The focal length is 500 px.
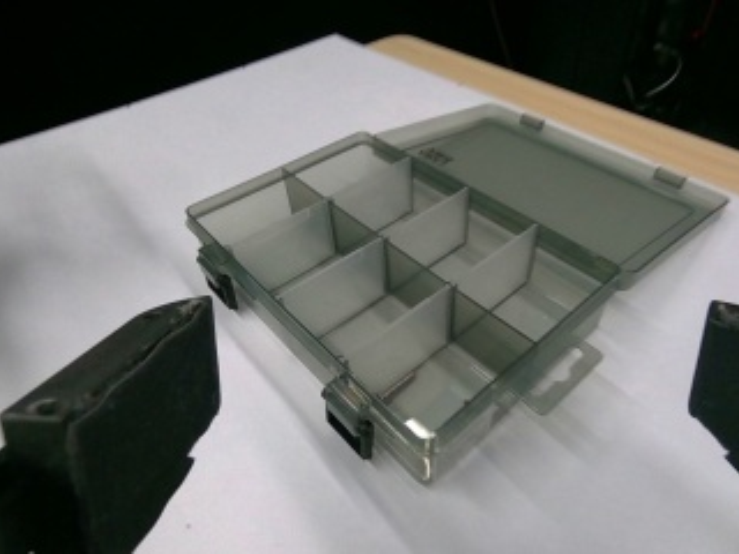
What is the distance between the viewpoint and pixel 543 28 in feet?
4.132

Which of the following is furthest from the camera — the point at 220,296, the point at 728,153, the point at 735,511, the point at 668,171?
the point at 728,153

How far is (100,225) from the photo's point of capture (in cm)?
36.1

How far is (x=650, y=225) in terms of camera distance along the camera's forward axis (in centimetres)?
29.7

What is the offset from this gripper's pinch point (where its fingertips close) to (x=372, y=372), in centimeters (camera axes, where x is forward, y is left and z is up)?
(10.7, 1.5, -3.5)

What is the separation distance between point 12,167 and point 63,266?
16.9cm

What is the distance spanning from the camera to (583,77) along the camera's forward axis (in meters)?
1.267

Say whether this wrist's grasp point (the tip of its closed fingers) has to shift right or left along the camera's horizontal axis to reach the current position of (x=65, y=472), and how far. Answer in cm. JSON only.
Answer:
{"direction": "left", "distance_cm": 5.0}

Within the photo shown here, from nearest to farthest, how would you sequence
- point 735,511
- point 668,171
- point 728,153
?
point 735,511
point 668,171
point 728,153

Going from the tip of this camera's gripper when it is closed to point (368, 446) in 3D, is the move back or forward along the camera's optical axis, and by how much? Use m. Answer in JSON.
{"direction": "forward", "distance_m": 0.091}

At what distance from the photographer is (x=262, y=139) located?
43.0 cm

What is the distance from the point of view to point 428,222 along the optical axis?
0.894ft

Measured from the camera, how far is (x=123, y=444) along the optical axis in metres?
0.065

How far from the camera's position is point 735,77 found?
48.60 inches

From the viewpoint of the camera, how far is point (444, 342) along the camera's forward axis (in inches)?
9.75

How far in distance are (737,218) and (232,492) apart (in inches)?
12.82

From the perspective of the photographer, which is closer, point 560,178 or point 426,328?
point 426,328

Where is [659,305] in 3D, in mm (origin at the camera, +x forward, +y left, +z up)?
(257, -155, -15)

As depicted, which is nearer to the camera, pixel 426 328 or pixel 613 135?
pixel 426 328

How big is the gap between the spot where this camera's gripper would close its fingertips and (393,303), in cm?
16.4

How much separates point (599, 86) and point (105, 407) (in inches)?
56.66

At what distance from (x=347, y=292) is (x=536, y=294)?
0.339 ft

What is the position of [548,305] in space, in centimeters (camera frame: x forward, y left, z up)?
(26.3, -9.6, -1.5)

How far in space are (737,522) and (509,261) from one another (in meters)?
0.141

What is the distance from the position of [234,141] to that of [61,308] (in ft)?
0.636

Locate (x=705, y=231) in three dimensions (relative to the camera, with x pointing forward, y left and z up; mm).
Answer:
(292, -206, 28)

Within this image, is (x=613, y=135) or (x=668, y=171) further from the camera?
(x=613, y=135)
